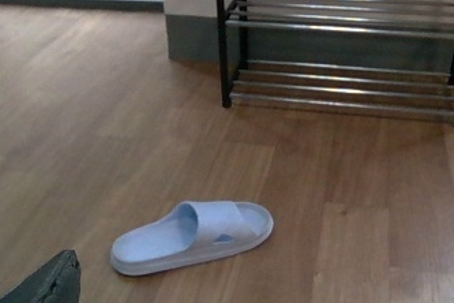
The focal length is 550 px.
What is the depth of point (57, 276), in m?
0.089
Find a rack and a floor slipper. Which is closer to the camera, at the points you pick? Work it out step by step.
Rack: at (292, 85), depth ≈ 129.2 cm
Floor slipper: at (198, 232), depth ≈ 79.1 cm
Compare the depths: 79.1 < 129.2
Answer: floor slipper
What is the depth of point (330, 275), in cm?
78.0
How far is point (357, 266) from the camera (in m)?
0.794
